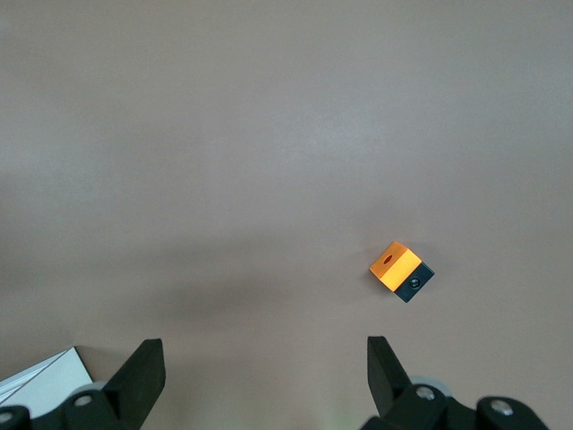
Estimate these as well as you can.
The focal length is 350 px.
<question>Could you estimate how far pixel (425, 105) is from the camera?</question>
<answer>62.6 centimetres</answer>
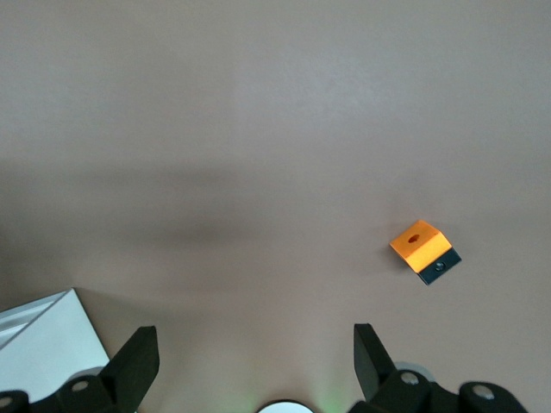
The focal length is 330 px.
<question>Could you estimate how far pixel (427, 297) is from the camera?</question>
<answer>64.0 centimetres</answer>
